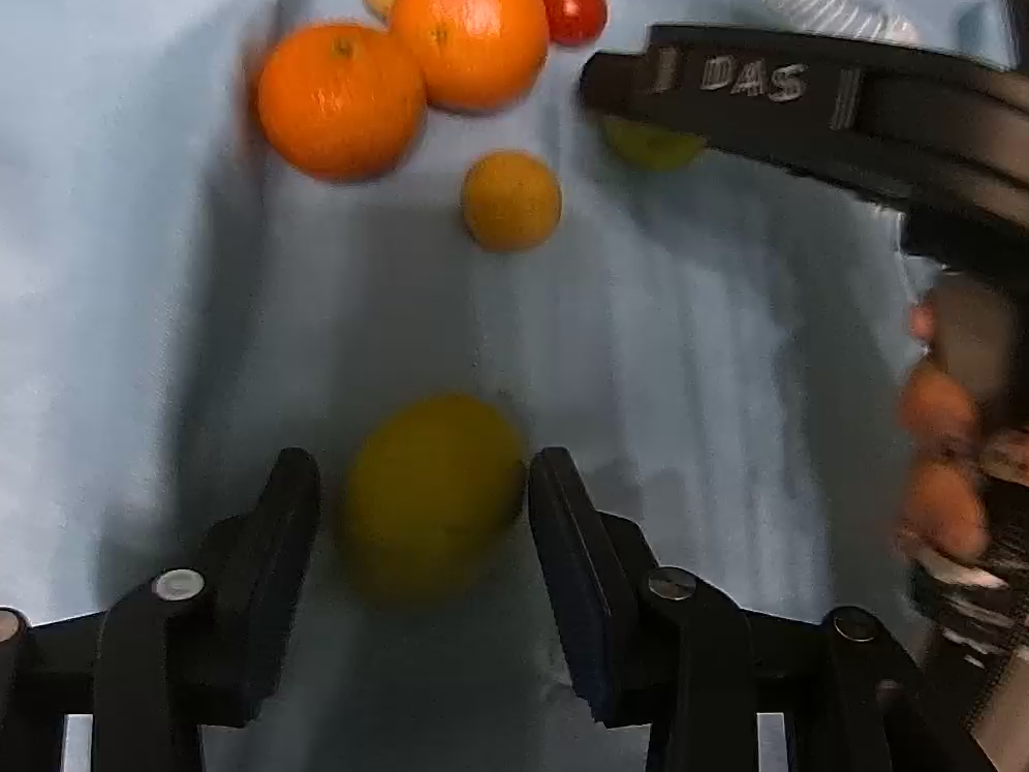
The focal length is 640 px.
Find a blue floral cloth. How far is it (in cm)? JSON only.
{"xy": [16, 211], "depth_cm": 14.0}
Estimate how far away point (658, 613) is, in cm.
7.1
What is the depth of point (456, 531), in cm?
10.6
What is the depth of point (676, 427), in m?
0.16
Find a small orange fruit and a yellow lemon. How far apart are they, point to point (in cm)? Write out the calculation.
Small orange fruit: at (510, 201), depth ≈ 15.2 cm
Yellow lemon: at (435, 497), depth ≈ 10.7 cm
Offset in the image plane ≈ 6.1 cm
Depth offset = 15.2 - 10.7 = 4.5 cm
Straight-line distance = √(offset in the image plane² + depth offset²) = √(6.1² + 4.5²) = 7.6 cm
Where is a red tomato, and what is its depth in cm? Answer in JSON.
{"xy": [574, 7], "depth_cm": 19.1}
